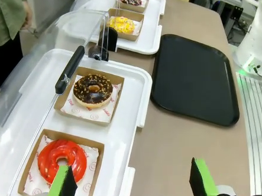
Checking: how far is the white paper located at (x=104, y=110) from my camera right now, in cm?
49.5 centimetres.

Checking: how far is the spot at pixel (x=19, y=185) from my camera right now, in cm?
32.9 centimetres.

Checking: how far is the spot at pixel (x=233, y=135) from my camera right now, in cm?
52.5 centimetres.

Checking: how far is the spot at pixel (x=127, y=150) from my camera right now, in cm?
44.4 centimetres.

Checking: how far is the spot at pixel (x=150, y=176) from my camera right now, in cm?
42.2 centimetres.

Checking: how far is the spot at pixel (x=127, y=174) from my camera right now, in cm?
39.3 centimetres.

